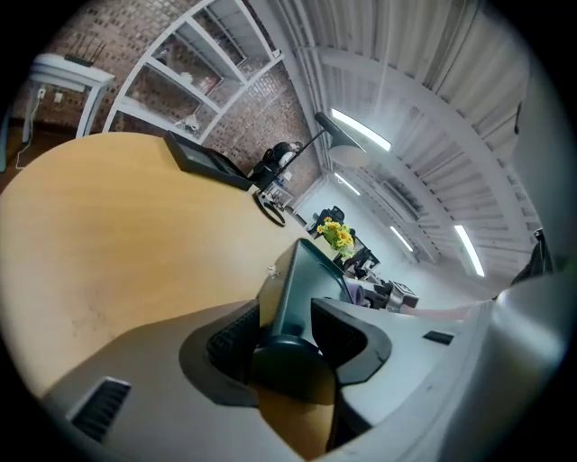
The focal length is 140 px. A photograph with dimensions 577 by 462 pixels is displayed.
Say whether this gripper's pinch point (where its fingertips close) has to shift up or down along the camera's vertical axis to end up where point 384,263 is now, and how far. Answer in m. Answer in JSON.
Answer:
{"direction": "down", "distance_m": 1.213}

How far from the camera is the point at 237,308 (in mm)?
79

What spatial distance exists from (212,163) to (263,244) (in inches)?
16.26

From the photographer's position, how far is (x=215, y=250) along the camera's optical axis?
186 mm

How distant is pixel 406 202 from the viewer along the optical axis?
3007 mm

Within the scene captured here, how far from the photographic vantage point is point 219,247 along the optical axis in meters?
0.198

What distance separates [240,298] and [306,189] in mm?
5797

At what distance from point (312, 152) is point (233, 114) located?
2.976 metres

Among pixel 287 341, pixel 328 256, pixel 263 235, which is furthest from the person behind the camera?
pixel 328 256

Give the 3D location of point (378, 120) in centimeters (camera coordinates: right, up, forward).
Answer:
(168.2, 206.4, 187.9)

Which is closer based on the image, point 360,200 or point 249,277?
point 249,277

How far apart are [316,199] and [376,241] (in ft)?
9.344

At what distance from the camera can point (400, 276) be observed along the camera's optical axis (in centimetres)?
419.3

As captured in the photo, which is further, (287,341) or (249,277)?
(249,277)

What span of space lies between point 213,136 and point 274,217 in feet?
7.171

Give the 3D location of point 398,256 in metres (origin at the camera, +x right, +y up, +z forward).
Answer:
(4.230, -1.033, 4.365)

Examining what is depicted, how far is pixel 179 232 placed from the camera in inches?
6.19

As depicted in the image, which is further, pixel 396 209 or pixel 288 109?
pixel 396 209

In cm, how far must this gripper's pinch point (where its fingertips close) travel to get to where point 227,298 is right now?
9.0

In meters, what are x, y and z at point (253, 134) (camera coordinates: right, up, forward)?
(-0.668, 1.816, 2.256)

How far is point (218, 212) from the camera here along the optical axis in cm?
27.2

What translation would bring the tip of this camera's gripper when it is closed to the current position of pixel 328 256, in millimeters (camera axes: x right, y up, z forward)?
(164, -63, 460)

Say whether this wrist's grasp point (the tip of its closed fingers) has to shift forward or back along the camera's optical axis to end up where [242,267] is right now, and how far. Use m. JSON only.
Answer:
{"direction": "forward", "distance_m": 0.093}

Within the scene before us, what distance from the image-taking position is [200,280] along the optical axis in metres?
0.134

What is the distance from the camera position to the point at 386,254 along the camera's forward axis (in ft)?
14.848

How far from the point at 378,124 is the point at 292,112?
175.3cm

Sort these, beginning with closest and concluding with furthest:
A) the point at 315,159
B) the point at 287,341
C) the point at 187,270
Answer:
the point at 287,341 < the point at 187,270 < the point at 315,159
